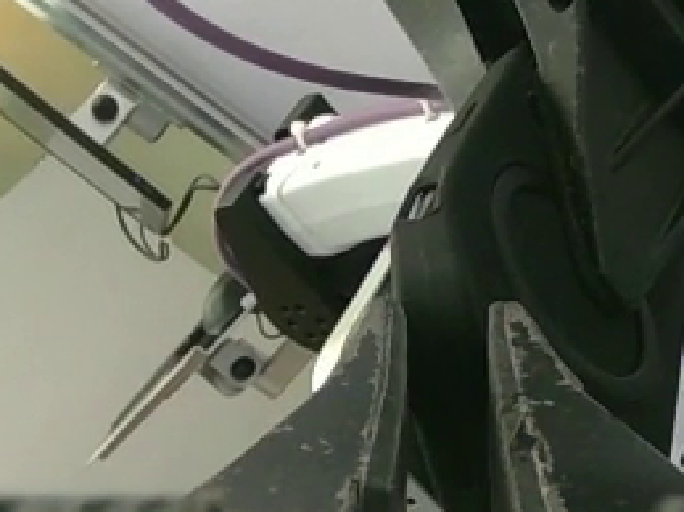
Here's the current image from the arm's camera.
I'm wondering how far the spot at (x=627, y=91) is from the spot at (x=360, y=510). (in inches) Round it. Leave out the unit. 8
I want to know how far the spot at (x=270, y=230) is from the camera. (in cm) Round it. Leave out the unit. 55
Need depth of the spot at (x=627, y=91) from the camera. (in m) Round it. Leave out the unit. 0.25
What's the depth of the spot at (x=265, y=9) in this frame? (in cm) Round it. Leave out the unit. 87
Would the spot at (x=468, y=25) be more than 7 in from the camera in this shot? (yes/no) Yes
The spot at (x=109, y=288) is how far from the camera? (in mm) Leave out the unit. 2653
